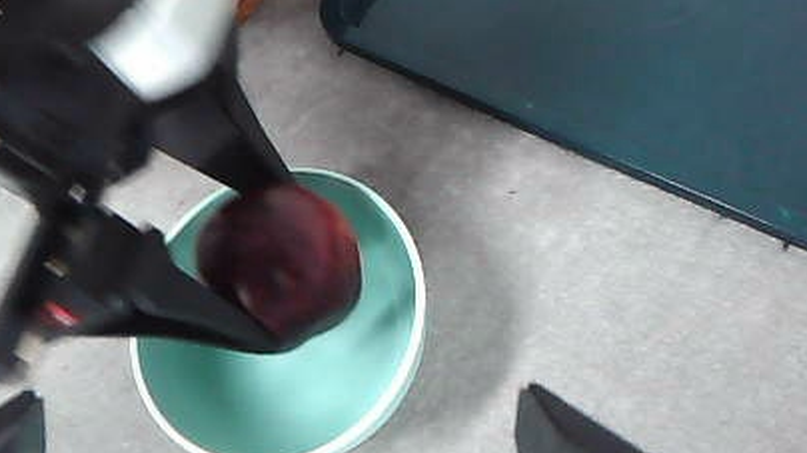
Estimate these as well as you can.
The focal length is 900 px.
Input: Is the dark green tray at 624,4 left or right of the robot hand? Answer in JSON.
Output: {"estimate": "right"}
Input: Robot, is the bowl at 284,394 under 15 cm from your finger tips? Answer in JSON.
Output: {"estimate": false}
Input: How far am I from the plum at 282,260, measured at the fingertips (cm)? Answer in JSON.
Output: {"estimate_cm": 15.4}
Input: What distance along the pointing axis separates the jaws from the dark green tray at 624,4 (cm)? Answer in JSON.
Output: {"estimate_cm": 30.2}
